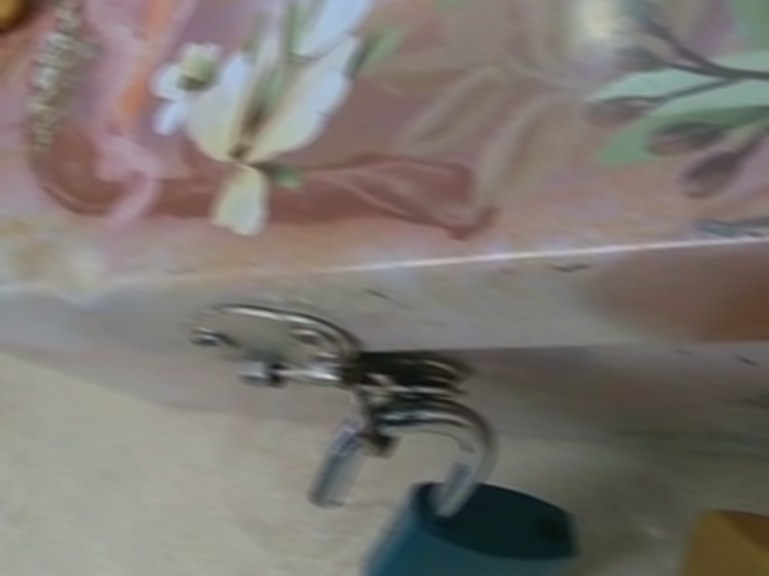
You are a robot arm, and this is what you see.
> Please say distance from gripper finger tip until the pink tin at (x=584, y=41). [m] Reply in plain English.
0.06 meters from the fingertips.
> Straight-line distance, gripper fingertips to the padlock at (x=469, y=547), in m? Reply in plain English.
Close to 0.04 meters.
